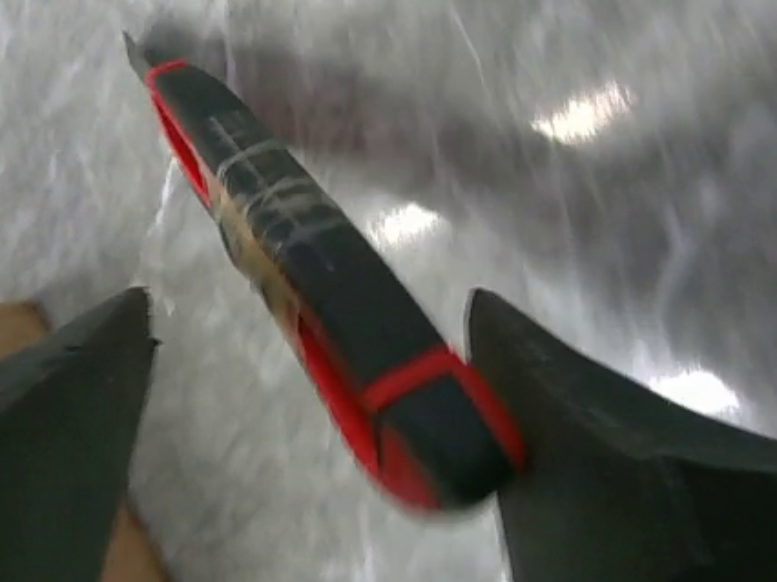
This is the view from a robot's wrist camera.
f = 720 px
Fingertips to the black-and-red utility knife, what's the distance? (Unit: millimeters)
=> roughly 47 millimeters
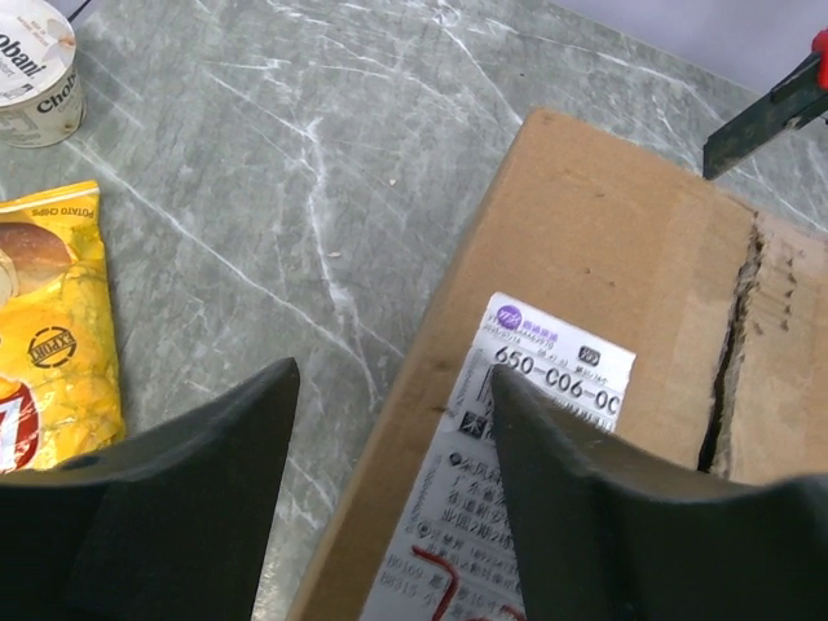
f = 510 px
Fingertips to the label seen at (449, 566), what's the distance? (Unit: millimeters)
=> roughly 54 millimeters
